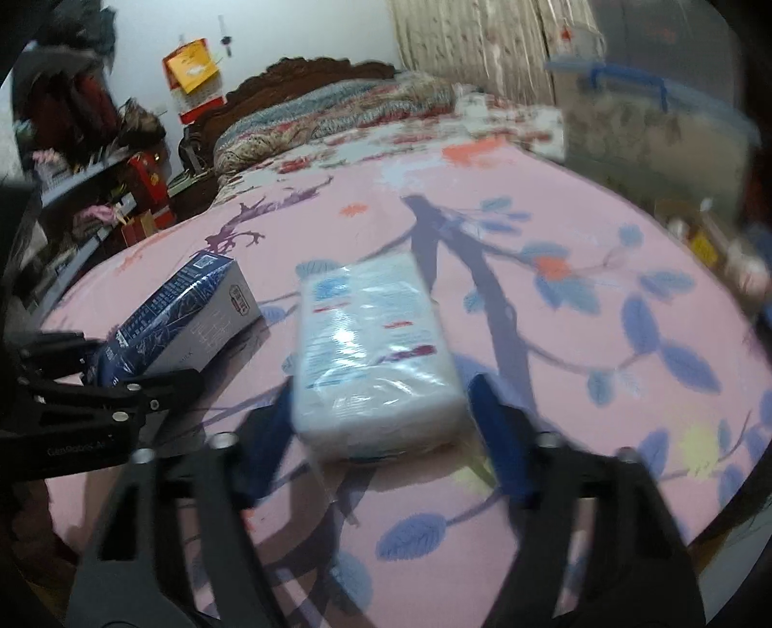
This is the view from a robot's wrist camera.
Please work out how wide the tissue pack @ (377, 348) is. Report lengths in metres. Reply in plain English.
The real-world width of the tissue pack @ (377, 348) is close to 0.057 meters.

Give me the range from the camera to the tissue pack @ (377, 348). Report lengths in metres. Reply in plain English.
The tissue pack @ (377, 348) is at a depth of 0.105 meters.

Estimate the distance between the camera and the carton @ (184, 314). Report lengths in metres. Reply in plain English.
The carton @ (184, 314) appears at a camera distance of 0.128 meters.

